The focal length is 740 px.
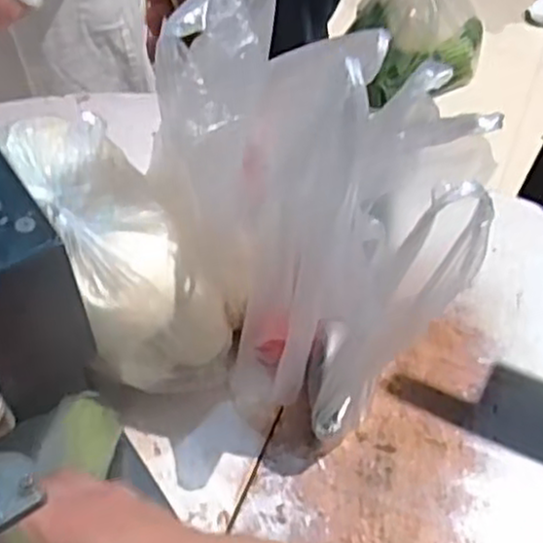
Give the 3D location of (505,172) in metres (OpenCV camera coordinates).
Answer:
(0.669, -0.282, 2.094)

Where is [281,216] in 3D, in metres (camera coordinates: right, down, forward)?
(0.007, -0.038, 0.510)

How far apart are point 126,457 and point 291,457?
0.153 m

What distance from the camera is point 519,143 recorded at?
2065 mm

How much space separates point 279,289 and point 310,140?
0.405ft

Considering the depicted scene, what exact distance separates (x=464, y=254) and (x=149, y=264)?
9.18 inches

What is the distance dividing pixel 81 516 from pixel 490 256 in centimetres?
55.0

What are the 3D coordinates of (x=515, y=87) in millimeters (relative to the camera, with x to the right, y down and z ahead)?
(681, -515, 2040)

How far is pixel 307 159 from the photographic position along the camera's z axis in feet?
1.593

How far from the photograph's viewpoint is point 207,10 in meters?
0.475

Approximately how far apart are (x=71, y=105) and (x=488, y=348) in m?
0.563

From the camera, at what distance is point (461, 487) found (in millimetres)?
668

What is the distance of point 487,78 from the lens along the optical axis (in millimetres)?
2102

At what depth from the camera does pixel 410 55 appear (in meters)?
1.385

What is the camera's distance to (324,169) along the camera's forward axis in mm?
478

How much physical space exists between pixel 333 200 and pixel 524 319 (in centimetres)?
37.4

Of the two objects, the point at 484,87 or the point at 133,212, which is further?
the point at 484,87

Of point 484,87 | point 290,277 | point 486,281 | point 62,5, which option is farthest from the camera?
point 484,87

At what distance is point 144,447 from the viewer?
0.672 meters

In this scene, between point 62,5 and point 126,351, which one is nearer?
point 126,351

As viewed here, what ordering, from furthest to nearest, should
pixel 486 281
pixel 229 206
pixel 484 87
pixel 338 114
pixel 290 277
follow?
1. pixel 484 87
2. pixel 486 281
3. pixel 229 206
4. pixel 290 277
5. pixel 338 114

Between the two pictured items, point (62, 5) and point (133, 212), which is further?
point (62, 5)

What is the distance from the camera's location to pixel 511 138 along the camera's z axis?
2071 mm
